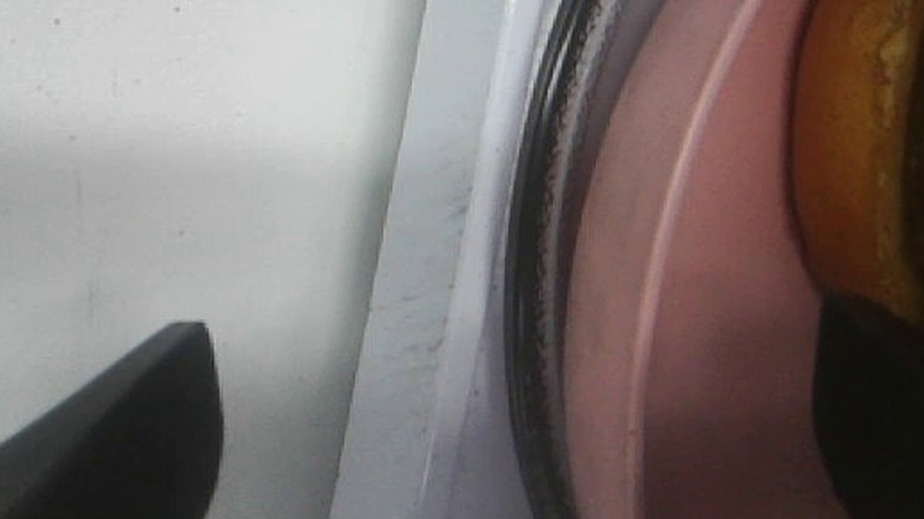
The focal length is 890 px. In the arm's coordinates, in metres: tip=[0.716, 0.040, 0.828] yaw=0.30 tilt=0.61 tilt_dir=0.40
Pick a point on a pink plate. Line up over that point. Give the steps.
Pink plate: pixel (701, 280)
Going straight down, the gripper lands at: (275, 193)
Gap right in the picture ≈ 0.076 m
Gap up in the picture ≈ -0.021 m
Picture right, in the arm's axes = (cos(yaw), sin(yaw)) = (cos(0.30), sin(0.30)) = (0.955, 0.296)
Picture up, in the arm's axes = (-sin(yaw), cos(yaw)) = (-0.296, 0.955)
Move = gap right · picture right + gap up · picture up = 0.076 · (0.955, 0.296) + (-0.021) · (-0.296, 0.955) = (0.079, 0.002) m
Target = tip + move = (0.716, 0.040) + (0.079, 0.002) = (0.795, 0.042) m
Length of the move = √(0.079² + 0.002²) = 0.079 m
Already lined up (within 0.02 m)? 0.079 ≥ 0.02, so no
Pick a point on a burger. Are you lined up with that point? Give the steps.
Burger: pixel (907, 138)
Going straight down, the gripper lands at: (275, 193)
Gap right in the picture ≈ 0.106 m
Gap up in the picture ≈ 0.013 m
Picture right, in the arm's axes = (cos(yaw), sin(yaw)) = (cos(0.30), sin(0.30)) = (0.955, 0.296)
Picture up, in the arm's axes = (-sin(yaw), cos(yaw)) = (-0.296, 0.955)
Move = gap right · picture right + gap up · picture up = 0.106 · (0.955, 0.296) + 0.013 · (-0.296, 0.955) = (0.097, 0.044) m
Target = tip + move = (0.716, 0.040) + (0.097, 0.044) = (0.813, 0.084) m
Length of the move = √(0.097² + 0.044²) = 0.107 m
Lined up (within 0.02 m)? 0.107 ≥ 0.02, so no
